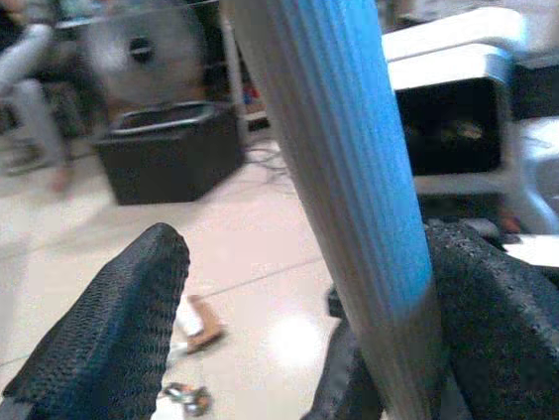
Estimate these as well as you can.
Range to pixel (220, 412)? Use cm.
91.3 centimetres.

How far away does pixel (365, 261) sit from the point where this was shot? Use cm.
7.1 centimetres.

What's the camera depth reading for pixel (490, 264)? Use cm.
7.1 centimetres.

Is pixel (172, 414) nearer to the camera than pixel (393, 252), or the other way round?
Pixel (393, 252).

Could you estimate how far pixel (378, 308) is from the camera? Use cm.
7.8 centimetres.

